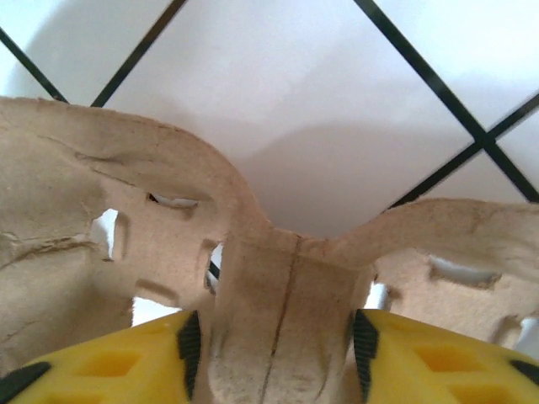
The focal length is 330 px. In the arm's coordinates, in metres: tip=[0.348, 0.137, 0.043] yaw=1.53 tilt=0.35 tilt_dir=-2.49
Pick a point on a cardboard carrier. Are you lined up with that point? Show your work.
Cardboard carrier: at (275, 320)
Spot straight below the gripper: (276, 328)
Offset right in the picture ≈ 0.001 m
Offset up in the picture ≈ 0.005 m
Picture right, in the arm's axes = (cos(yaw), sin(yaw)) = (cos(1.53), sin(1.53)) = (0.041, 0.999)
Picture up, in the arm's axes = (-sin(yaw), cos(yaw)) = (-0.999, 0.041)
Move = offset right * picture right + offset up * picture up = 0.001 * (0.041, 0.999) + 0.005 * (-0.999, 0.041) = (-0.005, 0.001) m
Goal = tip + move = (0.348, 0.137) + (-0.005, 0.001) = (0.343, 0.138) m
Distance to move = sqrt((-0.005)^2 + 0.001^2) = 0.005 m
Lined up (within 0.02 m)? 0.005 < 0.02, so yes
